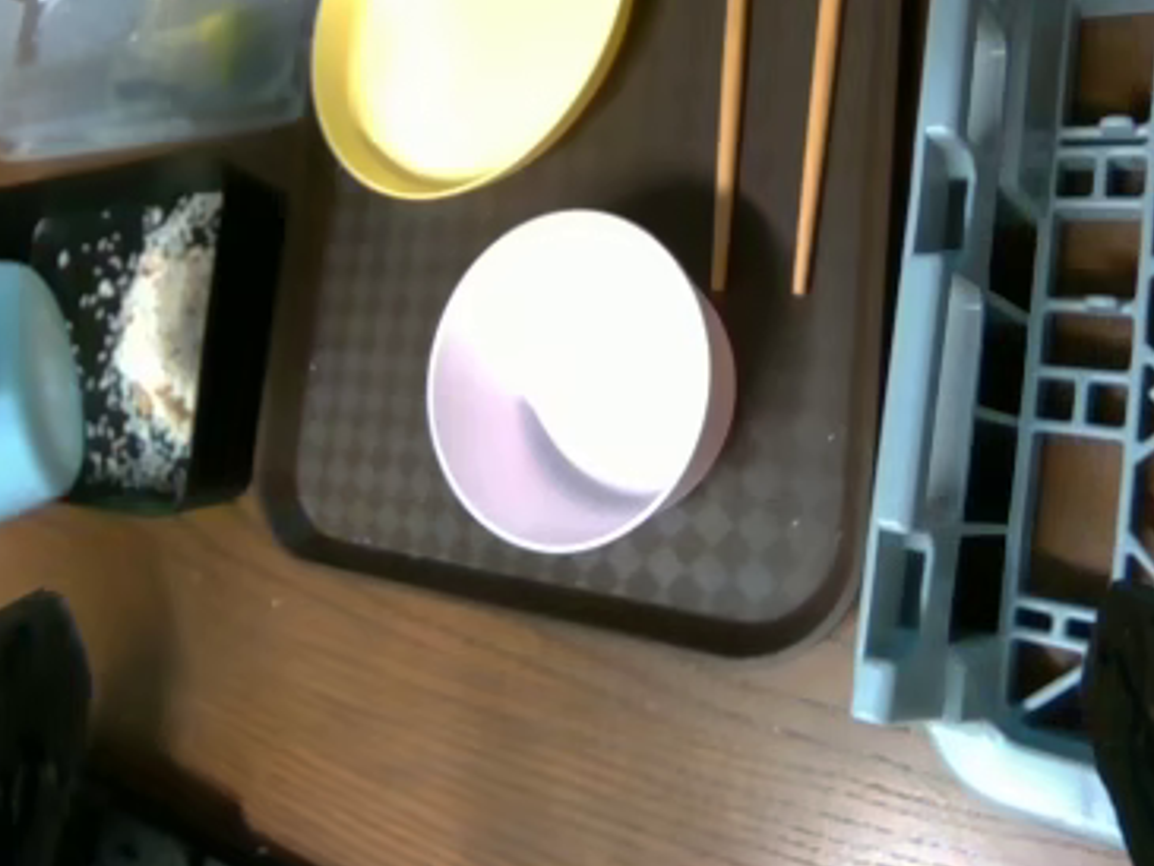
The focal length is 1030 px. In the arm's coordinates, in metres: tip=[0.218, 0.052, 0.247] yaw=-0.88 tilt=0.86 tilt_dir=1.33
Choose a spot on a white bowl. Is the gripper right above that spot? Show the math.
White bowl: at (580, 365)
Spot straight below the gripper: (1061, 584)
Gap right in the picture ≈ -0.164 m
Gap up in the picture ≈ 0.078 m
Picture right, in the arm's axes = (cos(yaw), sin(yaw)) = (cos(-0.88), sin(-0.88)) = (0.637, -0.771)
Picture up, in the arm's axes = (-sin(yaw), cos(yaw)) = (0.771, 0.637)
Move = gap right × picture right + gap up × picture up = -0.164 × (0.637, -0.771) + 0.078 × (0.771, 0.637) = (-0.044, 0.176) m
Target = tip + move = (0.218, 0.052) + (-0.044, 0.176) = (0.174, 0.228) m
Length of the move = √((-0.044)² + 0.176²) = 0.181 m
Lined up (within 0.02 m)? 0.181 ≥ 0.02, so no
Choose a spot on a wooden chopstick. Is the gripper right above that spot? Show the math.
Wooden chopstick: at (804, 244)
Spot straight below the gripper: (1061, 584)
Gap right in the picture ≈ -0.073 m
Gap up in the picture ≈ 0.113 m
Picture right, in the arm's axes = (cos(yaw), sin(yaw)) = (cos(-0.88), sin(-0.88)) = (0.637, -0.771)
Picture up, in the arm's axes = (-sin(yaw), cos(yaw)) = (0.771, 0.637)
Move = gap right × picture right + gap up × picture up = -0.073 × (0.637, -0.771) + 0.113 × (0.771, 0.637) = (0.041, 0.128) m
Target = tip + move = (0.218, 0.052) + (0.041, 0.128) = (0.259, 0.180) m
Length of the move = √(0.041² + 0.128²) = 0.134 m
Lined up (within 0.02 m)? 0.134 ≥ 0.02, so no
